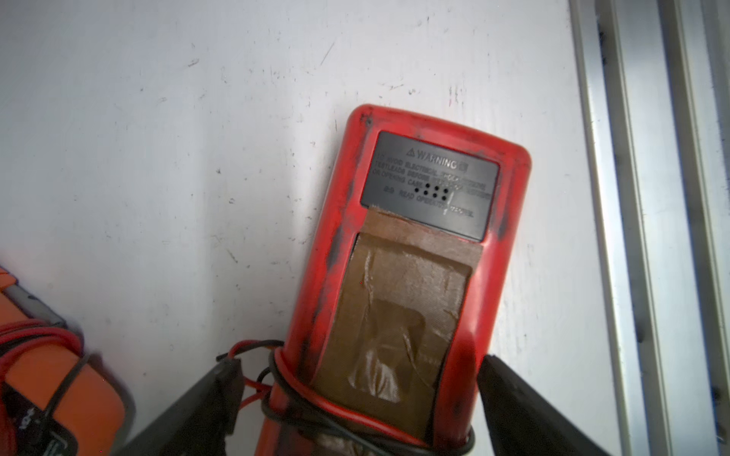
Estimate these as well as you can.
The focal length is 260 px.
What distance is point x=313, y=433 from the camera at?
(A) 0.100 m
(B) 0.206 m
A
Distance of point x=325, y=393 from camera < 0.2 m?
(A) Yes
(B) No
A
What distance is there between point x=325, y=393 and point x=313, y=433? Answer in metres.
0.014 m
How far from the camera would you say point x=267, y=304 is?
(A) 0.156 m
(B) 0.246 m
A
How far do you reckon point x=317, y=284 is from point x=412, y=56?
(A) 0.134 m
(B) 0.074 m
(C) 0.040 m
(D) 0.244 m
A
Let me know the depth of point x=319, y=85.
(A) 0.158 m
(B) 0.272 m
A
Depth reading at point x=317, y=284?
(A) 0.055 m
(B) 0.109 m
B
